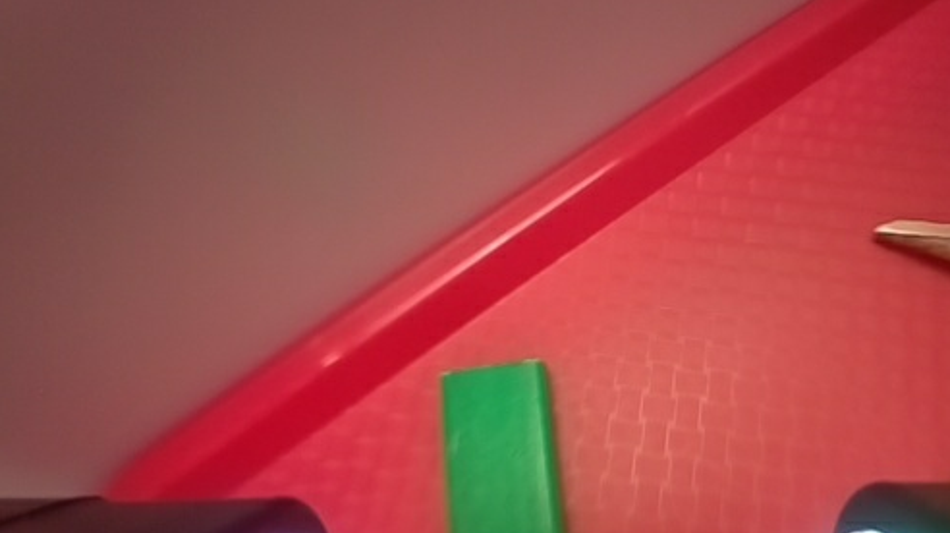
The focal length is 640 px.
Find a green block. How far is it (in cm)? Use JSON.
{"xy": [506, 516], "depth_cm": 17.1}
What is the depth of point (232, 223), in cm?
15.1
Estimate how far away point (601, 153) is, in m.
0.20
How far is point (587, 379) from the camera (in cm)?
19.1
